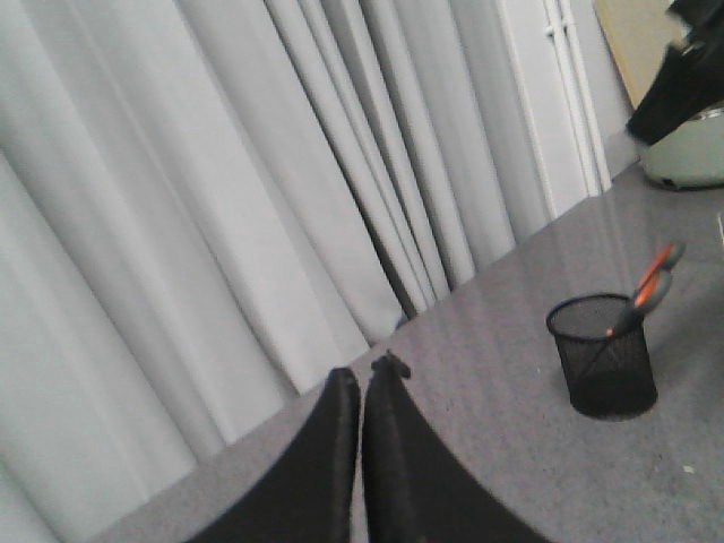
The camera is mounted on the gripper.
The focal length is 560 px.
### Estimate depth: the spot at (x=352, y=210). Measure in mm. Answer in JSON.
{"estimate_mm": 823}

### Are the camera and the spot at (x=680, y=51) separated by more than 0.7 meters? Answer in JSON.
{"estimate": false}

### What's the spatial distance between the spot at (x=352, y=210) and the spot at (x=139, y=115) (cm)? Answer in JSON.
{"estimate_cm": 31.7}

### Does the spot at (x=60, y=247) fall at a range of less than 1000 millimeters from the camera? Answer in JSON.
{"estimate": true}

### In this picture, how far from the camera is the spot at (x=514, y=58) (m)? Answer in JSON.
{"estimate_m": 1.001}

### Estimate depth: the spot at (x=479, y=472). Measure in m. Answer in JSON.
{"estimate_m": 0.527}

